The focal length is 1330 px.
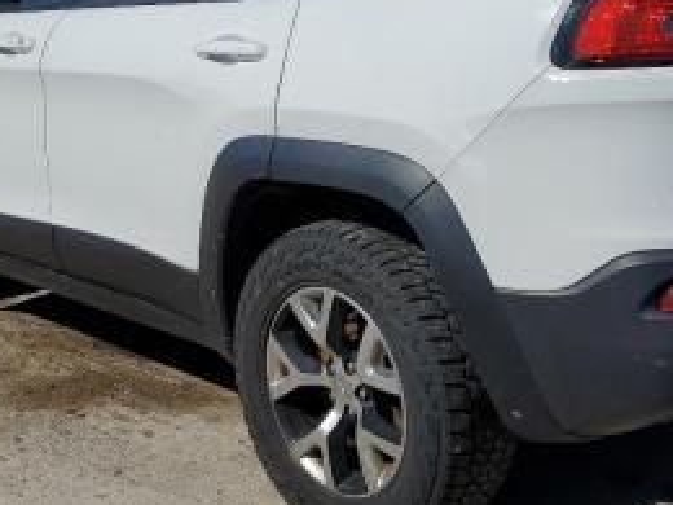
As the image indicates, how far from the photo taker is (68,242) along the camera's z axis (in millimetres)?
4104

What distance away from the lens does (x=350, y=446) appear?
335 centimetres

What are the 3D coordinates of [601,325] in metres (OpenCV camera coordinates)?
(0.54, 0.15, 2.70)

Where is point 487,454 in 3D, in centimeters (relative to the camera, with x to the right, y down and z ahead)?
(35, 46, 309)

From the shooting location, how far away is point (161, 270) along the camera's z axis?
3764mm

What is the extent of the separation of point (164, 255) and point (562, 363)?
1366mm

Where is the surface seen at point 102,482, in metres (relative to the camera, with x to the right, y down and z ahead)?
(-0.66, 0.65, 3.84)

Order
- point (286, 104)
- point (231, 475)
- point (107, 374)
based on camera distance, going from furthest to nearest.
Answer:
point (107, 374)
point (231, 475)
point (286, 104)

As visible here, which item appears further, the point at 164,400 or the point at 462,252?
the point at 164,400

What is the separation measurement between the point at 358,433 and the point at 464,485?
12.2 inches

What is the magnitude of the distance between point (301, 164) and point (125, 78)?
0.79 meters

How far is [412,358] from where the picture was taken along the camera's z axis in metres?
3.00

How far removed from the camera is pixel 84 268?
411 cm

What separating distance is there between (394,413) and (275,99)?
81cm

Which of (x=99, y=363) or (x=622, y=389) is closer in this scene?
(x=622, y=389)

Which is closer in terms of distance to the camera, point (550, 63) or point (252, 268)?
point (550, 63)

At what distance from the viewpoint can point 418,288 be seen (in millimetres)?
3008

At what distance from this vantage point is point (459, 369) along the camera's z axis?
2992 millimetres

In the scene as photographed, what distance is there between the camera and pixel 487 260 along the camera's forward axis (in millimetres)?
2821

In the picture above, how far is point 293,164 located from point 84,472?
1285mm

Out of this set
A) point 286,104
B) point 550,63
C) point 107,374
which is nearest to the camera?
point 550,63

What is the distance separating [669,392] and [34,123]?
225 cm

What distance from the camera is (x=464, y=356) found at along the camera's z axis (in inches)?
118
